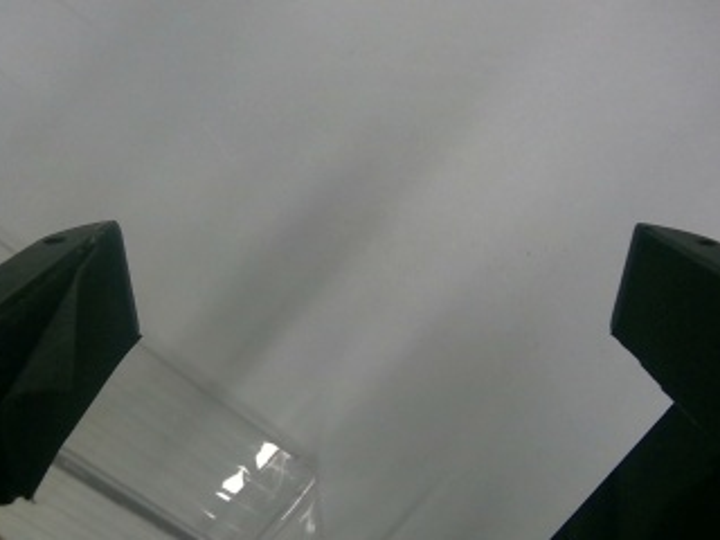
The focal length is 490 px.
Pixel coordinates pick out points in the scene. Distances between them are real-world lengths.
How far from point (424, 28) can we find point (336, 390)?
161 millimetres

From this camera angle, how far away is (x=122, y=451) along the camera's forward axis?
0.529ft

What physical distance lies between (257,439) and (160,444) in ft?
0.11

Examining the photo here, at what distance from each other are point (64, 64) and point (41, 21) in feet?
0.06

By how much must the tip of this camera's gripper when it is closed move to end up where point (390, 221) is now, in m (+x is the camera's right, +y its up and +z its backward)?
(0.009, 0.015, -0.092)

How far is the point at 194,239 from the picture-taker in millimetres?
177

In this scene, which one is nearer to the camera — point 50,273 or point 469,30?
point 50,273

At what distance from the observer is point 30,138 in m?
0.16

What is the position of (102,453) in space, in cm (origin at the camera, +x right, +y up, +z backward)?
(-8.5, -6.1, -15.9)

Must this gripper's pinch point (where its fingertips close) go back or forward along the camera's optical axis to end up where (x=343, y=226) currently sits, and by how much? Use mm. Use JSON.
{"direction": "forward", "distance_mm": 86}

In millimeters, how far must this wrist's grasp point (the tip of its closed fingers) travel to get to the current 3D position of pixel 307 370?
89

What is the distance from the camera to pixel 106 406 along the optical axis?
16.1cm

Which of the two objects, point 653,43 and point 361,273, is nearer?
point 361,273

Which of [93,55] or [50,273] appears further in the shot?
[93,55]

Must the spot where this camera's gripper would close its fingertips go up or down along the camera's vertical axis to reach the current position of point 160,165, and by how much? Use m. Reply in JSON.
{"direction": "up", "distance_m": 0.033}

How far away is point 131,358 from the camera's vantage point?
0.543 ft

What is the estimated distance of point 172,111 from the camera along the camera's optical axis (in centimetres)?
18.0

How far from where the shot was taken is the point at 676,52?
26.1 centimetres

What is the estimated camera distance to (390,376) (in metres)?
0.19

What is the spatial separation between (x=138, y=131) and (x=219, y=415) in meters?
0.11

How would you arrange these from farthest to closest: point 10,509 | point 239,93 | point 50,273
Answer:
1. point 239,93
2. point 10,509
3. point 50,273

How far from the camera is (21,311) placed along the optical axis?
6.0cm

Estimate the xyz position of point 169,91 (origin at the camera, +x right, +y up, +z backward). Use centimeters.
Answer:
(-7.1, 6.7, -18.0)

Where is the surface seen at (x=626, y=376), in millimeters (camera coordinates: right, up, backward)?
(122, -49, -224)

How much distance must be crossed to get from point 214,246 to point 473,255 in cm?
10.6

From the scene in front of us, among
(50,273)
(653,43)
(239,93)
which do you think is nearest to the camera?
(50,273)

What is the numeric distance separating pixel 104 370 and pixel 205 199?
0.11 meters
